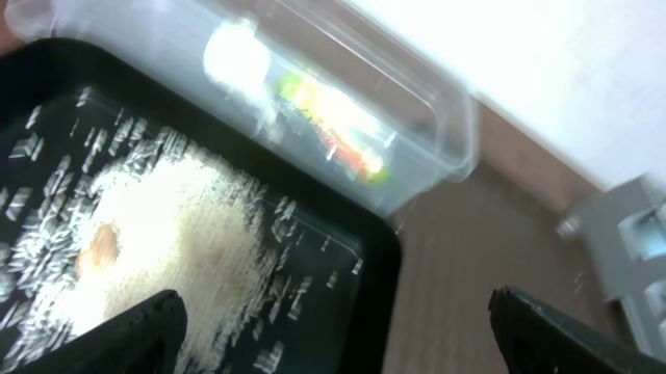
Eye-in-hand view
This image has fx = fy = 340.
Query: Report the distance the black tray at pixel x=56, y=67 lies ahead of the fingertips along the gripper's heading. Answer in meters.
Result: 0.159 meters
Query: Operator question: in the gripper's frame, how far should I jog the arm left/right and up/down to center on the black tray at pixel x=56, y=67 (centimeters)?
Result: 18.1 centimeters left, 4.7 centimeters up
